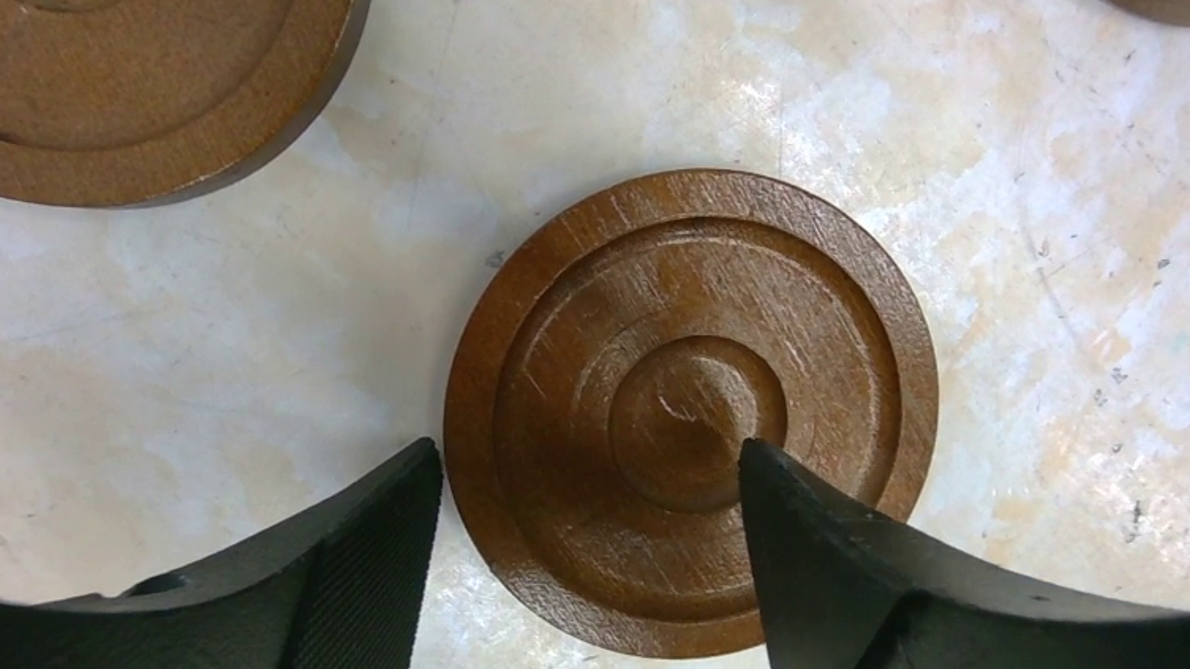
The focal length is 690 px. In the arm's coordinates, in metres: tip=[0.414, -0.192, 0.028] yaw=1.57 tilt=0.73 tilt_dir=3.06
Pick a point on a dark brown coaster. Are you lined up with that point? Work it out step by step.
Dark brown coaster: pixel (697, 321)
Spot straight below the gripper: (589, 456)
Offset right in the image: about 0.023 m
Offset up in the image: about 0.029 m
Image right, in the arm's axes = (cos(yaw), sin(yaw)) = (cos(1.57), sin(1.57)) = (0.001, 1.000)
Image up, in the arm's axes = (-sin(yaw), cos(yaw)) = (-1.000, 0.001)
Move = offset right * image right + offset up * image up = 0.023 * (0.001, 1.000) + 0.029 * (-1.000, 0.001) = (-0.029, 0.023) m
Target = tip + move = (0.414, -0.192) + (-0.029, 0.023) = (0.385, -0.169) m
Distance to move = sqrt((-0.029)^2 + 0.023^2) = 0.037 m
Lined up (within 0.02 m)? 0.037 >= 0.02, so no
